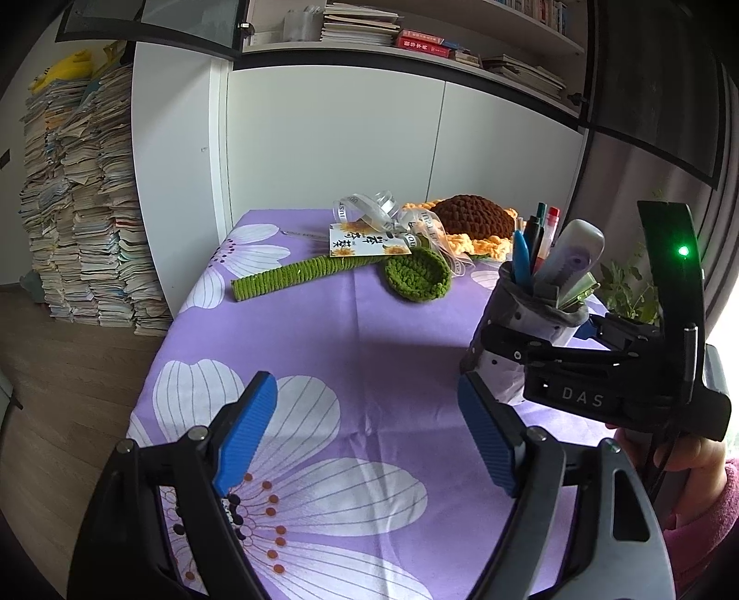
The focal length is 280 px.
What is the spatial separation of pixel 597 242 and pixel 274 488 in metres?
0.229

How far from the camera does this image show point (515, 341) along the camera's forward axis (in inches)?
6.14

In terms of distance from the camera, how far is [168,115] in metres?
0.413

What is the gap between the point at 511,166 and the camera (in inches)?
26.78

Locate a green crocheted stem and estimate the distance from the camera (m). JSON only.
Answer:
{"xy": [296, 275], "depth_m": 0.294}

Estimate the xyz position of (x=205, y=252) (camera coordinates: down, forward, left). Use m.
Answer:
(-0.129, 0.650, 0.436)

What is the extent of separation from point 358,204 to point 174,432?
32.2cm

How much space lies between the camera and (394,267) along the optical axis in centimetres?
33.1

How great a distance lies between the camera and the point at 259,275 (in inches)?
10.86

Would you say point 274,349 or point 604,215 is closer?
point 274,349

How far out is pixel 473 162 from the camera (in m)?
0.667

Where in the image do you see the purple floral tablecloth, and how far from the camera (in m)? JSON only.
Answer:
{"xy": [351, 342], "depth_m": 0.244}

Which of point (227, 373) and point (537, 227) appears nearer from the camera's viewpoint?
point (537, 227)

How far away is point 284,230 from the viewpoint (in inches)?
16.33

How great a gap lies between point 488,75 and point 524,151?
9.71 inches

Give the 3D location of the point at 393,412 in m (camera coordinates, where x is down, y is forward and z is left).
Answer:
(0.080, 0.192, -0.016)

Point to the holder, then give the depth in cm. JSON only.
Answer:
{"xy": [522, 323], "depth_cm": 15.9}

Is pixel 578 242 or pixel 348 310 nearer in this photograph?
pixel 578 242

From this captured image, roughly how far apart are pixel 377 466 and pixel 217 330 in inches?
7.12

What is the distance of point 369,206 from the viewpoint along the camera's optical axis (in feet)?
1.134

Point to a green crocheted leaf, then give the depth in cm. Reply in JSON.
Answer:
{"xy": [418, 273], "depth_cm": 32.0}
